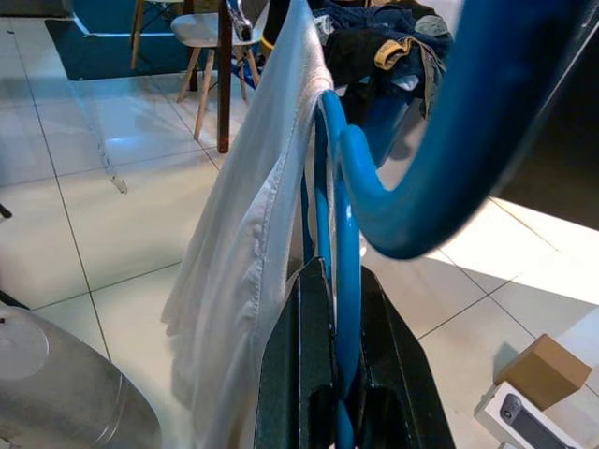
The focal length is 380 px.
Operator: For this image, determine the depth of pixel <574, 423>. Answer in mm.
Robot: 927 millimetres.
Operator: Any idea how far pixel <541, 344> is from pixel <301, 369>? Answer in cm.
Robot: 102.2 centimetres.
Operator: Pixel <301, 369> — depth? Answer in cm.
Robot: 6.5 centimetres.
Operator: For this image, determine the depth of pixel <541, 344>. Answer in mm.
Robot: 874 millimetres.
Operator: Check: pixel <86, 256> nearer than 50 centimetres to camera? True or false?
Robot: False.
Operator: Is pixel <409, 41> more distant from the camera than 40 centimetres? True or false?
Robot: True.
